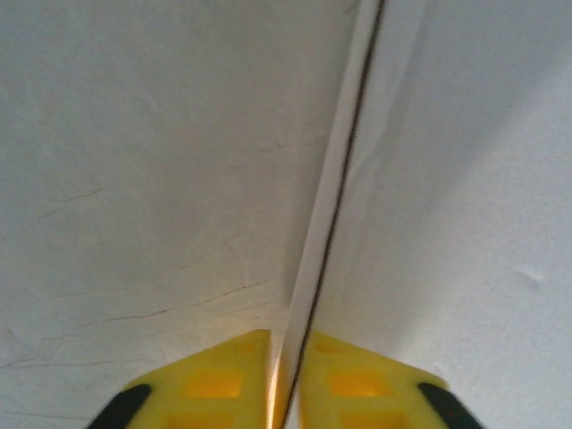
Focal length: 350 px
Operator: 4 centimetres — is point (123, 51) closer than that to the camera?
Robot: No.
Operator: Work out how far the paper box seen at (438, 179) is from the camera's viewpoint.
Robot: About 7.8 centimetres.
Operator: Find the depth of point (389, 194).
Robot: About 7.9 centimetres.
Operator: Would you say point (501, 229) lies more than 13 centimetres from where the camera is?
Robot: No.
Operator: Estimate how far from the lens point (49, 204) is.
Robot: About 7.6 centimetres.
Operator: Quick one: depth of point (318, 153)?
Robot: About 7.4 centimetres.
